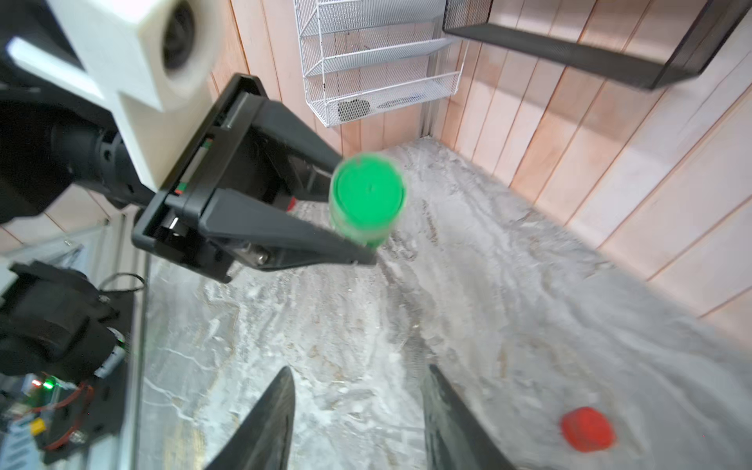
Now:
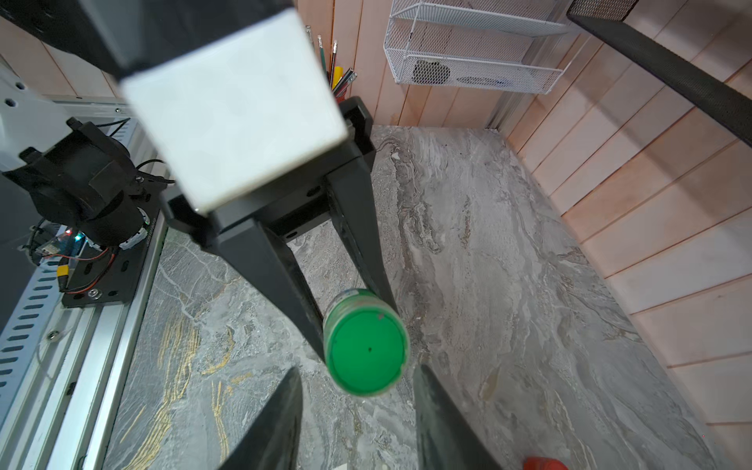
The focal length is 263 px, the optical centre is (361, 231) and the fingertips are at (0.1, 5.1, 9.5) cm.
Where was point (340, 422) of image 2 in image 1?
[373, 463]
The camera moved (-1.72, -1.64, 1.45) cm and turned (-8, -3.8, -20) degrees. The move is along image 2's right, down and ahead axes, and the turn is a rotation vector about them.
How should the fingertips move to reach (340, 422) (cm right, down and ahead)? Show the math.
Same point in image 1: (373, 463)
Lens distortion: small
With the camera's turn undone = (373, 463) rotated by (8, 3.8, 20) degrees = (322, 399)
Shift in y = 399 - 422 = -23 px
Pixels from centre = 399 - 231 = 168 px
Depth = (focal length × move down - pixels from centre × move ahead) / shift = (263 × (-1.64) - 168 × 1.45) / (-23) = (-431.32 - 243.6) / (-23) = -674.92 / (-23) = 29.3 cm
Right of the camera ≈ -2.2 cm
Down from the camera ≈ 19.9 cm
From the fingertips = (right, down, depth) - fingertips = (-2.2, 19.9, 29.3) - (0.1, 5.1, 9.5) = (-2.3, 14.8, 19.8) cm
Between the fingers? no
